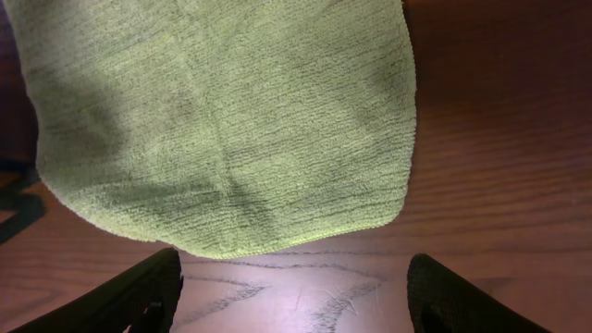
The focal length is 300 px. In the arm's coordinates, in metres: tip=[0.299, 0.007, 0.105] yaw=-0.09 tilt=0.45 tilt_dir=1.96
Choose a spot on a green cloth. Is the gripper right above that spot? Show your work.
Green cloth: at (225, 106)
Spot straight below the gripper: (327, 216)
Offset right in the picture ≈ -0.077 m
Offset up in the picture ≈ 0.072 m
Picture right, in the arm's axes = (cos(yaw), sin(yaw)) = (cos(-0.09), sin(-0.09)) = (0.996, -0.090)
Picture up, in the arm's axes = (-sin(yaw), cos(yaw)) = (0.090, 0.996)
Move = offset right * picture right + offset up * picture up = -0.077 * (0.996, -0.090) + 0.072 * (0.090, 0.996) = (-0.070, 0.079) m
Target = tip + move = (0.299, 0.007) + (-0.070, 0.079) = (0.229, 0.086) m
Length of the move = sqrt((-0.070)^2 + 0.079^2) = 0.106 m
Lined up (within 0.02 m)? 0.106 >= 0.02, so no
